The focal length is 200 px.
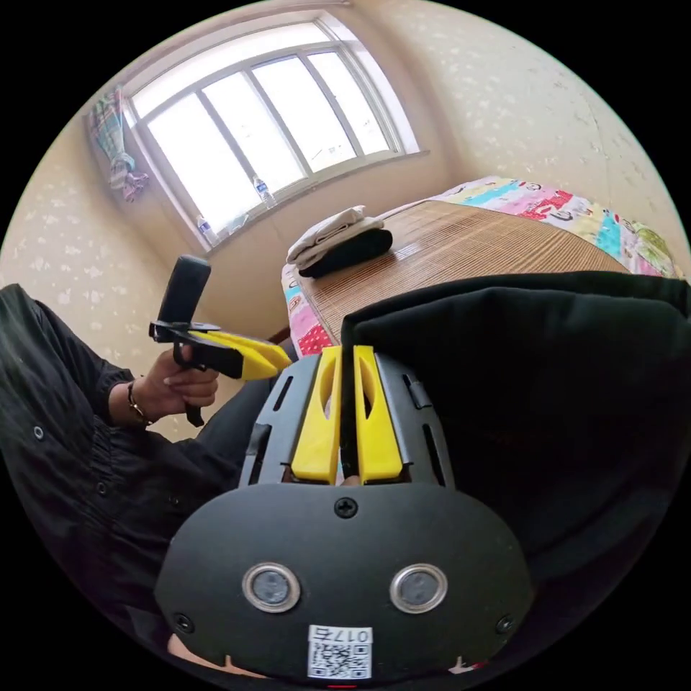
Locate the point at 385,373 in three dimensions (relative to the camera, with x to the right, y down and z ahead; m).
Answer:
(0.021, 0.011, 0.096)

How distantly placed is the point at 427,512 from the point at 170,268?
69.75 inches

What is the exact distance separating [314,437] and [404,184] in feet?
5.95

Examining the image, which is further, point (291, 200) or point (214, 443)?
point (291, 200)

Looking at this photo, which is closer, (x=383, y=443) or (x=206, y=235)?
(x=383, y=443)

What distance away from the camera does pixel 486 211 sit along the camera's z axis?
22.49 inches

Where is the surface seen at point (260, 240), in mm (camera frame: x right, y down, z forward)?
(-567, -768, 1222)

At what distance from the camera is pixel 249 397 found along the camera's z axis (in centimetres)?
36.2

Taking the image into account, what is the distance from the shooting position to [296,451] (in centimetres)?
6.5

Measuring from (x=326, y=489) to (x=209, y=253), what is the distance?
5.307ft

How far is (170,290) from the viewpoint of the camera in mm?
183

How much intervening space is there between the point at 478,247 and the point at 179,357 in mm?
677

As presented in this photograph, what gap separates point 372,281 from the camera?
0.50 meters

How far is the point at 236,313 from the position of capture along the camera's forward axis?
4.734 ft

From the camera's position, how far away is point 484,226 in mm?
503

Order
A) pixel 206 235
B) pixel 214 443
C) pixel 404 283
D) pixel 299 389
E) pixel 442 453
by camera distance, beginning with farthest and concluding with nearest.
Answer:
pixel 206 235, pixel 404 283, pixel 214 443, pixel 299 389, pixel 442 453

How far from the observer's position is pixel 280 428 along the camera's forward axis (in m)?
0.07

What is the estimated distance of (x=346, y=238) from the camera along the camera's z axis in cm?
53.1

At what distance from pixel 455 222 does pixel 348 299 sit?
54.5 centimetres

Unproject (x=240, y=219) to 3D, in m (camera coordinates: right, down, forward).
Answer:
(-0.715, -0.929, 1.152)

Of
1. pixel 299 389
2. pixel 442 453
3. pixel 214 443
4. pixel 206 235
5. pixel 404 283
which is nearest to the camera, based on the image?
pixel 442 453

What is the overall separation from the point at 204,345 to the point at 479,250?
2.030ft

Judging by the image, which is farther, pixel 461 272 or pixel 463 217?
pixel 463 217
